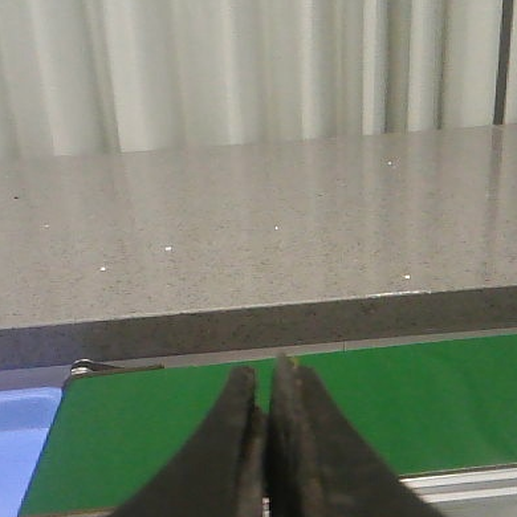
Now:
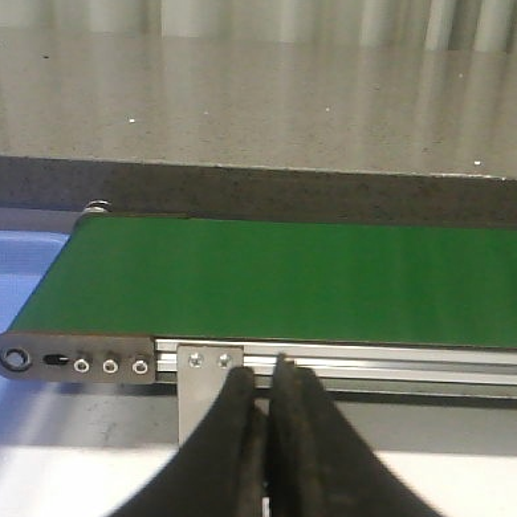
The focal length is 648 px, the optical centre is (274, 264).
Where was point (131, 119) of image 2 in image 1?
[103, 267]
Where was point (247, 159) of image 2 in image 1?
[208, 302]
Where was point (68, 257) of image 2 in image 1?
[63, 427]
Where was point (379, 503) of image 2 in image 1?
on the gripper
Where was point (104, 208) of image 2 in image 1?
[87, 368]
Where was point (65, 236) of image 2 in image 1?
[56, 392]
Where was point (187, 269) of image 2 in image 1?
[166, 426]
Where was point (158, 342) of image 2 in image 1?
hidden
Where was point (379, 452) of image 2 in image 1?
out of view
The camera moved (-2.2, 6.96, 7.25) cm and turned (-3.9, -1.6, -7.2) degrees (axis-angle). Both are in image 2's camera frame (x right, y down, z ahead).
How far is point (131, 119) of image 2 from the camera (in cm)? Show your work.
Same point in image 1: (103, 267)
Lens distortion: small
With the camera's turn undone = (103, 267) rotated by (3.9, 1.6, 7.2) degrees = (125, 203)
Shift in y = 203 - 119 = 84 px
Pixels from centre = 203 - 264 = -61 px
Depth = (focal length * move down - pixels from centre * move ahead) / shift = (648 * 6.96 - (-61) * 7.25) / 84 = (4510.08 - (-442.25)) / 84 = 4952.33 / 84 = 59.0 cm
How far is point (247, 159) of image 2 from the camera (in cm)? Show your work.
Same point in image 1: (208, 302)
Lens distortion: small
With the camera's turn undone = (208, 302) rotated by (3.9, 1.6, 7.2) degrees = (225, 251)
Shift in y = 251 - 159 = 92 px
Pixels from centre = 251 - 264 = -13 px
Depth = (focal length * move down - pixels from centre * move ahead) / shift = (648 * 6.96 - (-13) * 7.25) / 92 = (4510.08 - (-94.25)) / 92 = 4604.33 / 92 = 50.0 cm
